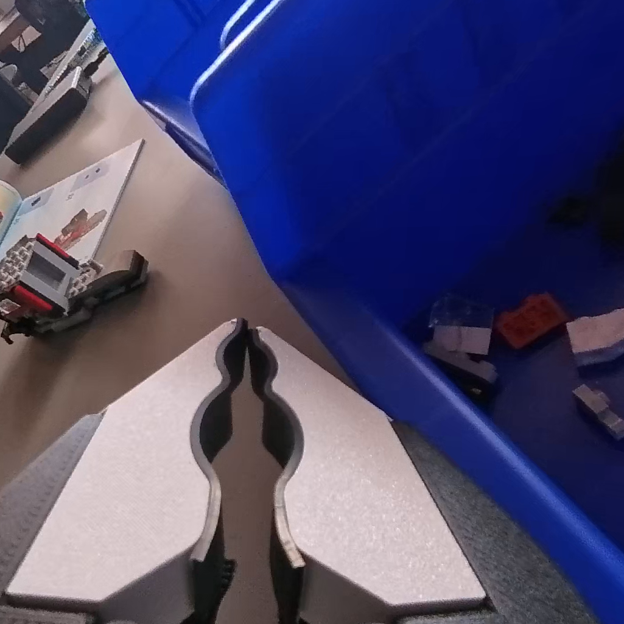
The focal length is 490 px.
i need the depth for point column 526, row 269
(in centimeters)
16.8 cm
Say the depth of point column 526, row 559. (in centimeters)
7.2 cm
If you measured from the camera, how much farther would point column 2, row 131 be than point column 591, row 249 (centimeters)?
91.7 cm
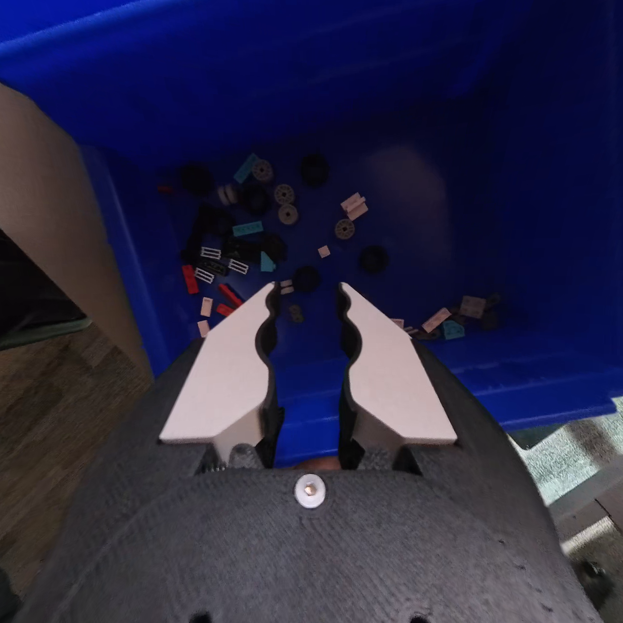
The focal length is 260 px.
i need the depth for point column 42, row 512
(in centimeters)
121.0 cm
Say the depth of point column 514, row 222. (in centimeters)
19.2 cm
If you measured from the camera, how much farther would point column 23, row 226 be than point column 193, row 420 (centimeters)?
15.8 cm
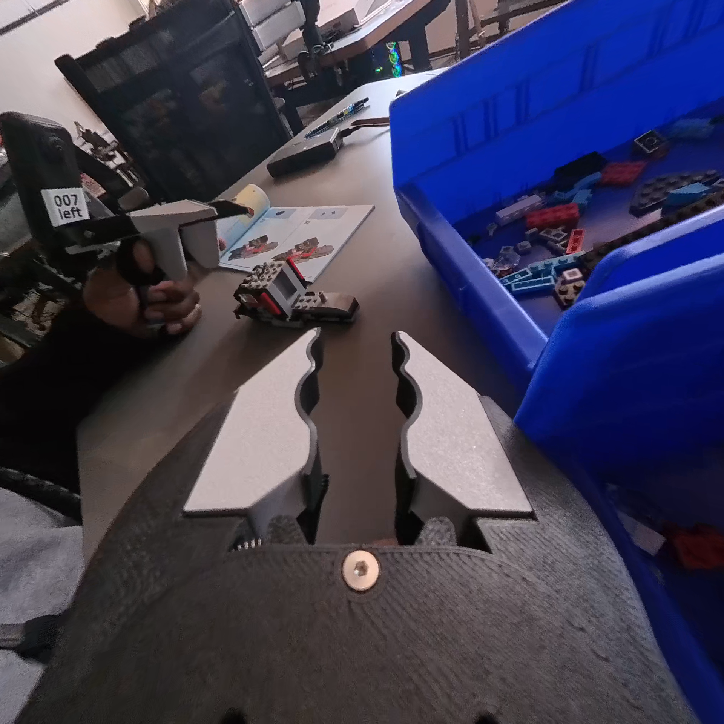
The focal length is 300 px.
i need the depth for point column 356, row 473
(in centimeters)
17.6 cm
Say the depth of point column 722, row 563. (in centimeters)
10.2 cm
